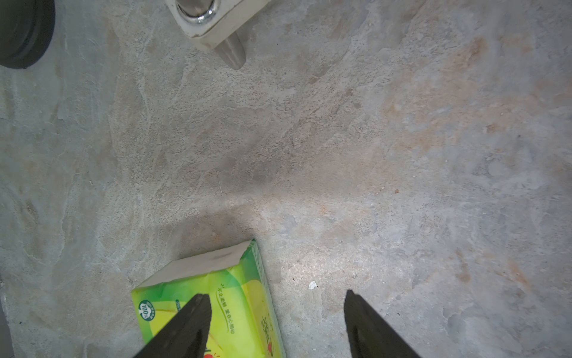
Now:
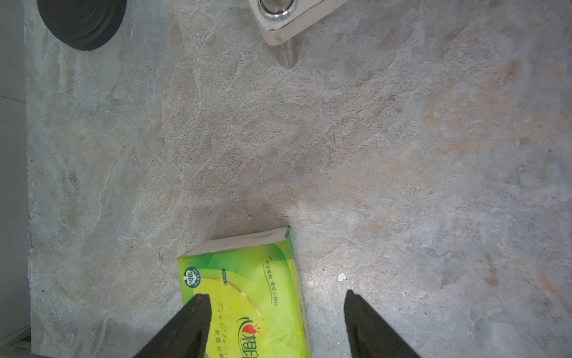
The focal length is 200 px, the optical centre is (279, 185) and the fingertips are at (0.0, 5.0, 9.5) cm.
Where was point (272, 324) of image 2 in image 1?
[232, 351]
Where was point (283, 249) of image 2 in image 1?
[236, 275]
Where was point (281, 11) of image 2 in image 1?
[205, 11]
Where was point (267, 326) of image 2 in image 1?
[226, 353]
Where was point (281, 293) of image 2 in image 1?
[238, 320]
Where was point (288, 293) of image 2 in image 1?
[245, 319]
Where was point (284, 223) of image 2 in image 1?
[250, 236]
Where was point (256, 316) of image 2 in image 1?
[214, 345]
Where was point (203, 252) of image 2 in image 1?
[157, 283]
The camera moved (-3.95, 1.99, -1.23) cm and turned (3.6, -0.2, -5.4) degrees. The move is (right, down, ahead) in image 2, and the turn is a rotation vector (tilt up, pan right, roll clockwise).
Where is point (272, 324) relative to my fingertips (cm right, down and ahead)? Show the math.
In image 1: (232, 351)
Lens distortion: small
Without the rotation = (232, 351) rotated by (-3.6, 0.2, 5.4) degrees = (213, 368)
Disparity in x = 213 - 272 = -59 px
Pixels from centre = 213 - 279 = -66 px
Depth = (focal length * move right - pixels from centre * move ahead) / disparity = (200 * (-3.95) - (-66) * (-1.23)) / (-59) = (-790 - 81.18) / (-59) = -871.18 / (-59) = 14.8 cm
Right of the camera: about -0.5 cm
Down from the camera: about 9.6 cm
From the fingertips = (right, down, depth) - fingertips = (-0.5, 9.6, 14.8) - (0.0, 5.0, 9.5) = (-0.5, 4.6, 5.3) cm
If I closed now, would that point be between the fingertips? no
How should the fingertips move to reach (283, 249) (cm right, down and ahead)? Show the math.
In image 1: (236, 275)
Lens distortion: small
Without the rotation = (236, 275) rotated by (-3.6, 0.2, 5.4) degrees = (226, 286)
Disparity in x = 226 - 283 = -57 px
Pixels from centre = 226 - 279 = -53 px
Depth = (focal length * move right - pixels from centre * move ahead) / disparity = (200 * (-3.95) - (-53) * (-1.23)) / (-57) = (-790 - 65.19) / (-57) = -855.19 / (-57) = 15.0 cm
Right of the camera: about 0.3 cm
Down from the camera: about 4.5 cm
From the fingertips = (right, down, depth) - fingertips = (0.3, 4.5, 15.0) - (0.0, 5.0, 9.5) = (0.3, -0.5, 5.5) cm
If I closed now, would that point be between the fingertips? no
